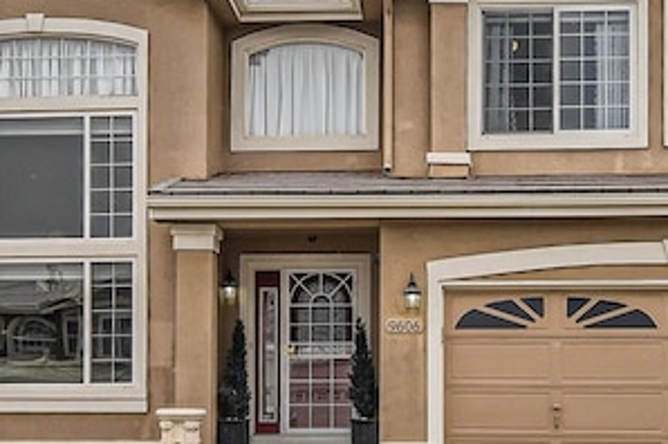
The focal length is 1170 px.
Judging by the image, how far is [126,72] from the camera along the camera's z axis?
45.4 feet

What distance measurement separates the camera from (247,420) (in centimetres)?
1358

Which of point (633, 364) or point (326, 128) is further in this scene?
point (326, 128)

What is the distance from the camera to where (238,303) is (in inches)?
560

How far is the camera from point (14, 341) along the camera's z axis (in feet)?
45.0

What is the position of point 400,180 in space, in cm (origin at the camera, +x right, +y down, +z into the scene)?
(74, -46, 1299)

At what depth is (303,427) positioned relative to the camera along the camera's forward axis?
14.4m

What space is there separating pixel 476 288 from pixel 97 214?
14.9 ft

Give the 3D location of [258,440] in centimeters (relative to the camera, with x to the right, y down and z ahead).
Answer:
(-91, 265, 1428)

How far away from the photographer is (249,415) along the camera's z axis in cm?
1395

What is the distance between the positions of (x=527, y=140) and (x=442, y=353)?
2.65 m

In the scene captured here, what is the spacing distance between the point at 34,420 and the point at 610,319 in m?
6.61

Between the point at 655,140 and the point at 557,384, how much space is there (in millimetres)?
3010

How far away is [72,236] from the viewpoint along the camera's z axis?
13.7 metres

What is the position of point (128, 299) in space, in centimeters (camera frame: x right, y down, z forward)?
(-237, 89, 1362)

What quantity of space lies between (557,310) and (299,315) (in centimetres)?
344

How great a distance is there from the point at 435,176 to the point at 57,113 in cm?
455

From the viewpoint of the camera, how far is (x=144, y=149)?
539 inches
